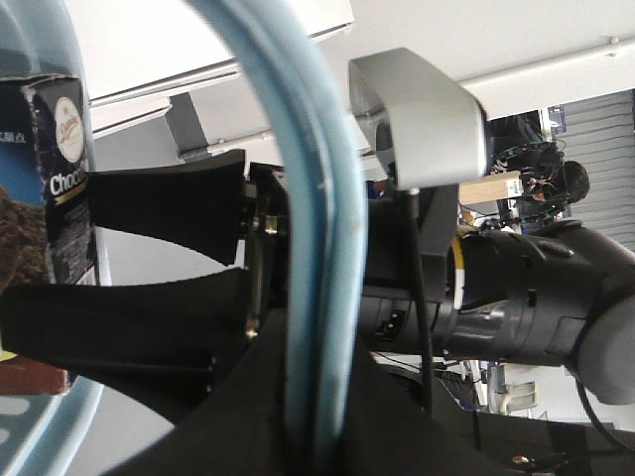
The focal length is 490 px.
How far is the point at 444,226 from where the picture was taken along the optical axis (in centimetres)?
20.0

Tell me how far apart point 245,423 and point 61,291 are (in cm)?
11.4

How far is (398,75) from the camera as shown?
167 millimetres

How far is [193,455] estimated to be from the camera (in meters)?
0.060

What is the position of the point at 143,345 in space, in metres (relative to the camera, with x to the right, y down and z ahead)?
(-0.052, 0.041, 0.157)

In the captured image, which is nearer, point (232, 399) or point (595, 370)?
point (232, 399)

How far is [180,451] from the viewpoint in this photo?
0.200ft

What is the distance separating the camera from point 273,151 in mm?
1569

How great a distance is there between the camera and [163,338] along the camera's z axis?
0.514 feet

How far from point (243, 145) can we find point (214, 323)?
1.454m

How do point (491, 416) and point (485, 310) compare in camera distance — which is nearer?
point (485, 310)

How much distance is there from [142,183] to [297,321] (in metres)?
0.160

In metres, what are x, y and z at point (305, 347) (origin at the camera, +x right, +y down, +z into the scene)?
(0.000, 0.022, 0.082)

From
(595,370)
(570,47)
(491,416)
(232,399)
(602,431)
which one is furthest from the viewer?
(570,47)

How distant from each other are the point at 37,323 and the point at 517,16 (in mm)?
1252

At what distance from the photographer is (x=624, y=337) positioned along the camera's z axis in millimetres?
210

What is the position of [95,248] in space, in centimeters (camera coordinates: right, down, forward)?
(-9.8, 1.5, 23.0)

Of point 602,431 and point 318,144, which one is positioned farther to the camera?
point 602,431

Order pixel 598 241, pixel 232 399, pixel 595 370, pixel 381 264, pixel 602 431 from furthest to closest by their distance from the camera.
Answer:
pixel 602 431, pixel 598 241, pixel 595 370, pixel 381 264, pixel 232 399

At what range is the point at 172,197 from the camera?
225mm

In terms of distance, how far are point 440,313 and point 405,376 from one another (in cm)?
9.1

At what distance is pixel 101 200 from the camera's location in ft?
0.731
